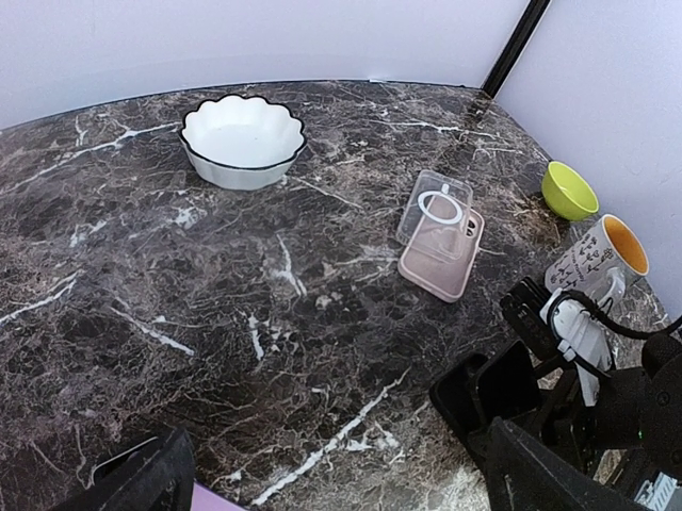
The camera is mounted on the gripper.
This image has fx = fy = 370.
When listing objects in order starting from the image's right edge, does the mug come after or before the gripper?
before
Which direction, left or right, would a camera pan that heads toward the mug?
right
